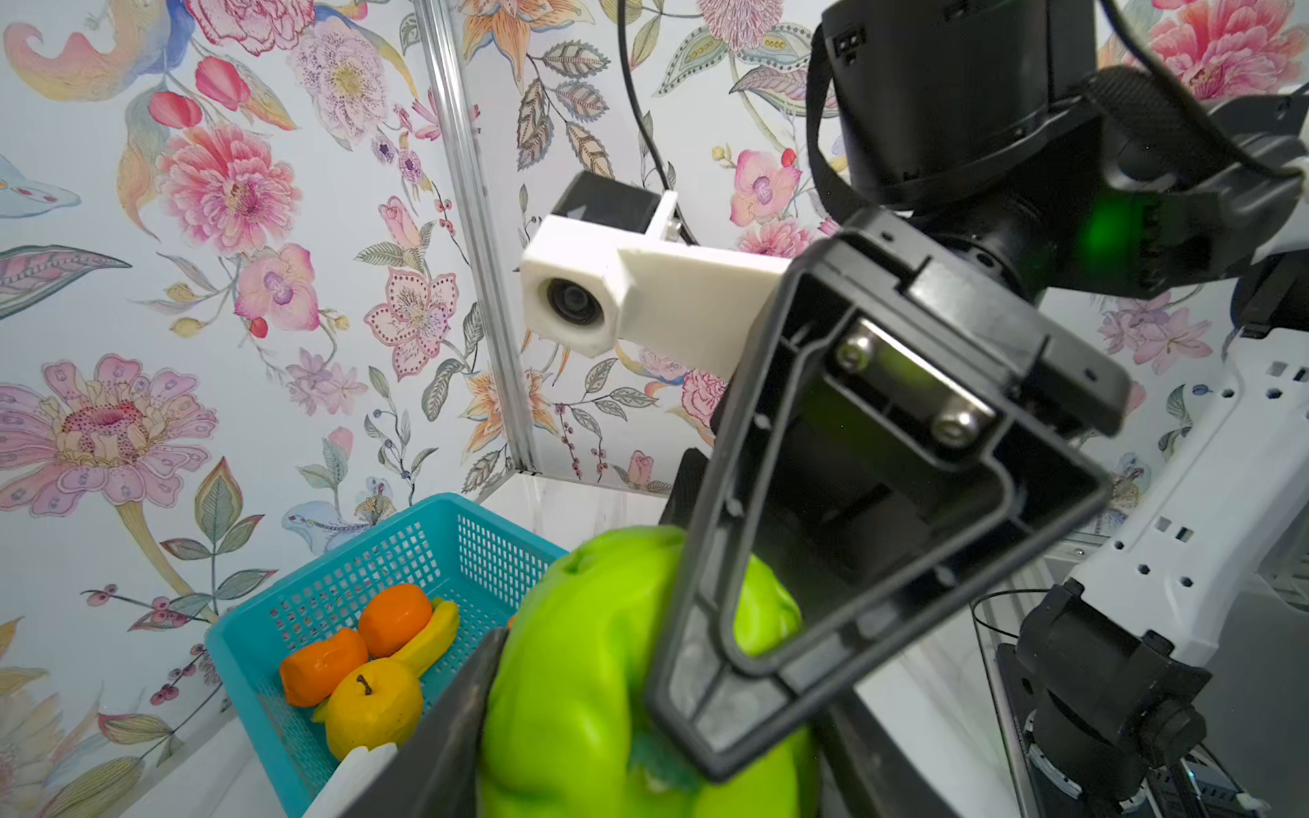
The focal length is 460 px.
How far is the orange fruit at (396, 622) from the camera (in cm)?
51.0
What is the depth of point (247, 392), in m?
0.522
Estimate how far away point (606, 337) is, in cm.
15.3
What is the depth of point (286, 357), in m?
0.555
